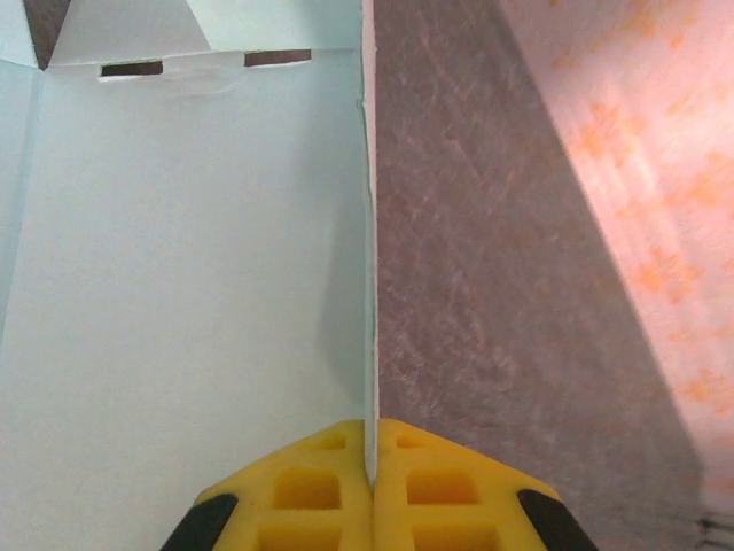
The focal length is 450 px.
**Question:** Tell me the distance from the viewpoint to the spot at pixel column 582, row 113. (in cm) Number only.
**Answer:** 37.5

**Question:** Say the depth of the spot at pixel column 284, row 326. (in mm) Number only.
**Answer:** 151

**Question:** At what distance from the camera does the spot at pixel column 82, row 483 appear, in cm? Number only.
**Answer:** 13.4

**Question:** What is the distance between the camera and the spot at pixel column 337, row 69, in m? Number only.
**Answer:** 0.171

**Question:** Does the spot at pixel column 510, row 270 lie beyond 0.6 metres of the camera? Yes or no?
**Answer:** no

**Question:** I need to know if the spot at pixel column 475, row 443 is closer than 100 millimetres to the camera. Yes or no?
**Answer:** no

